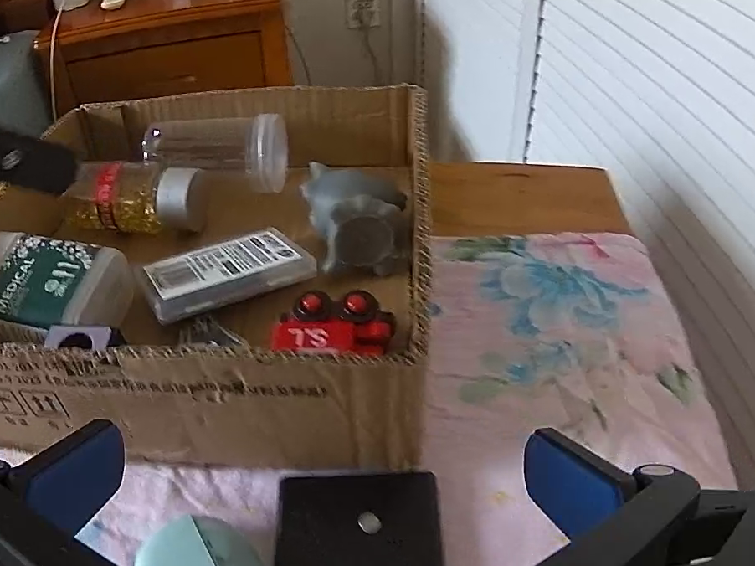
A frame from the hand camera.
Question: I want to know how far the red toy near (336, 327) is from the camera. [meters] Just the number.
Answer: 0.274

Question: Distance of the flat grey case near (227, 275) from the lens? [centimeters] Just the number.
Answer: 31.4

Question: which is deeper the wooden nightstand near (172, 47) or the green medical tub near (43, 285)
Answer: wooden nightstand

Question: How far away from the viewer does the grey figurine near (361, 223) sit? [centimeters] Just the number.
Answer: 30.9

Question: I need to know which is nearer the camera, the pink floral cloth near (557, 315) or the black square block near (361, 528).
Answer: black square block

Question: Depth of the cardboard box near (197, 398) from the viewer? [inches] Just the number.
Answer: 9.3

